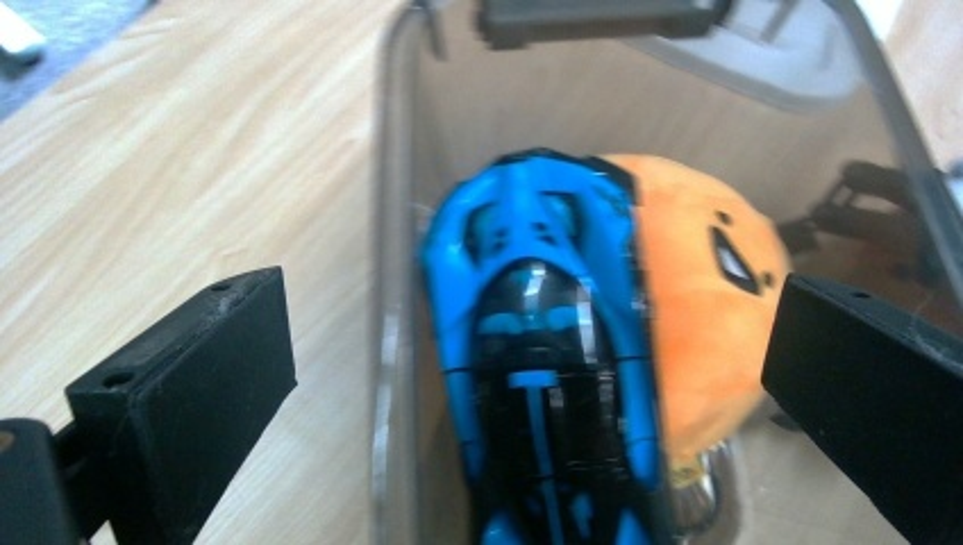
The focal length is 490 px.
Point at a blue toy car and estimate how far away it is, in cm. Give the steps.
Location: (537, 298)
Edges: (442, 365), (647, 340)
Size in pixels = sqrt((647 - 442)**2 + (365 - 340)**2) = 207 px
Physical size ~ 5.9 cm
Distance from the camera = focal length * physical size / size in pixels = 490 * 5.9 / 207 = 14.0 cm
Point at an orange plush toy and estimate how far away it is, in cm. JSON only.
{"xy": [716, 262], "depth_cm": 17.0}
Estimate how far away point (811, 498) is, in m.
0.231
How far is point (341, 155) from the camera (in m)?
0.300
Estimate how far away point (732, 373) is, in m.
0.158
